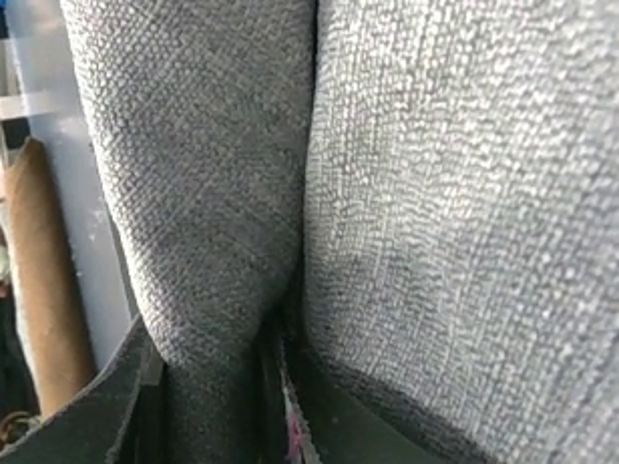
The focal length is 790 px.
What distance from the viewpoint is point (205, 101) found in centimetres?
10.6

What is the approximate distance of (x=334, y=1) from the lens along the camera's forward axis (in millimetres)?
100

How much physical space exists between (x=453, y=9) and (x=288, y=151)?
40mm

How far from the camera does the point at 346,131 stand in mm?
104

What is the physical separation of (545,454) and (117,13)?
0.07 metres

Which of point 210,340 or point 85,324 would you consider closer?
point 210,340

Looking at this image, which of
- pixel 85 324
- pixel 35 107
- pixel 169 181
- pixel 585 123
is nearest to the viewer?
pixel 585 123

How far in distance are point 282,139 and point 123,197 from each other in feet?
0.08

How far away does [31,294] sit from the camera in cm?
56.4

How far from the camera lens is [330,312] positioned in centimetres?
12.0

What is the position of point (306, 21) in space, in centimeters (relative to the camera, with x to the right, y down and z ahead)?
(-0.1, -2.9, 10.7)

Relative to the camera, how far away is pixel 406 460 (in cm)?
8.3

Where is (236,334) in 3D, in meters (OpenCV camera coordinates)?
(-0.012, 0.016, 0.121)

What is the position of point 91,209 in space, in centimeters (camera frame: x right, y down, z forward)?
(-11.2, -1.1, 39.3)

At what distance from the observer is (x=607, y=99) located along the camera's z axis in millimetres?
65

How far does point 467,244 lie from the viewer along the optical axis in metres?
0.09

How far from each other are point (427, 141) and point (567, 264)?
2.3 centimetres

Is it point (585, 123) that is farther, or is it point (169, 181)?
point (169, 181)

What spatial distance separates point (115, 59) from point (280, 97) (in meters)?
0.02

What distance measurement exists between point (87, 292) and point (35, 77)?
0.568ft

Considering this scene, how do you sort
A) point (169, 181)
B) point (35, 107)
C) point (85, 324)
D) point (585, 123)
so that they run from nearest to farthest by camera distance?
1. point (585, 123)
2. point (169, 181)
3. point (85, 324)
4. point (35, 107)

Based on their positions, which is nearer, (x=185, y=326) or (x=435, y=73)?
(x=435, y=73)

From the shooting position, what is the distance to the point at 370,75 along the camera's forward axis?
0.10 m
